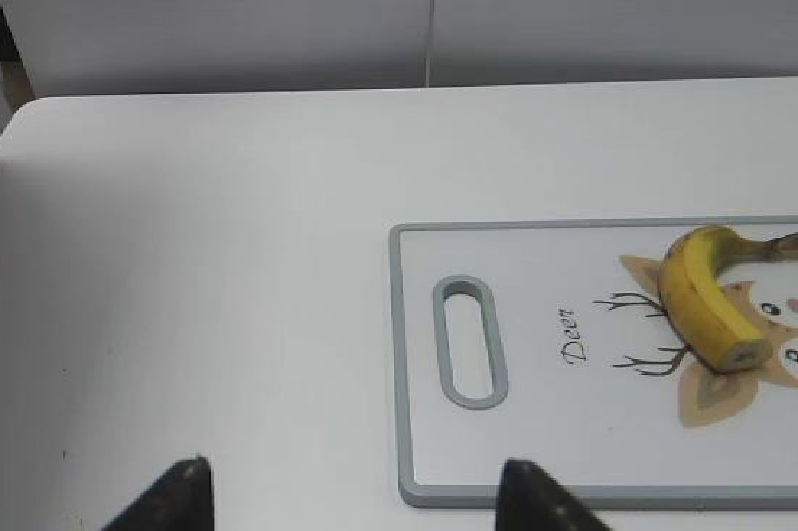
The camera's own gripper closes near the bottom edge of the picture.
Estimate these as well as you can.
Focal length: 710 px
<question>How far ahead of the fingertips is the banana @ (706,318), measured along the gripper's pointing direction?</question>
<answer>29.4 centimetres</answer>
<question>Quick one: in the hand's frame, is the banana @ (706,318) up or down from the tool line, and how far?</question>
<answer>7.1 centimetres down</answer>
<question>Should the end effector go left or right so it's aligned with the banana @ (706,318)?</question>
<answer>right</answer>
